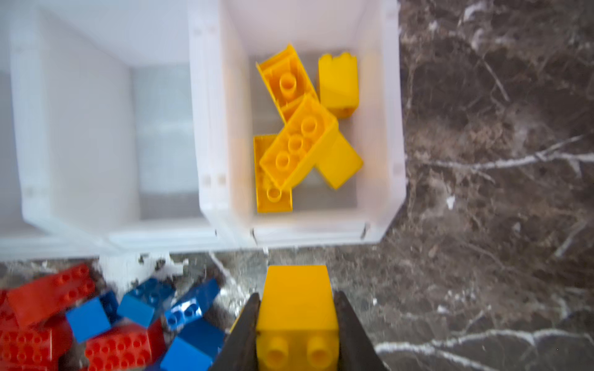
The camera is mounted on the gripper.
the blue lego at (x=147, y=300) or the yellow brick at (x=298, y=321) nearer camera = the yellow brick
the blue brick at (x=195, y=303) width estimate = 0.025 metres
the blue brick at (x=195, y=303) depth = 0.180 metres
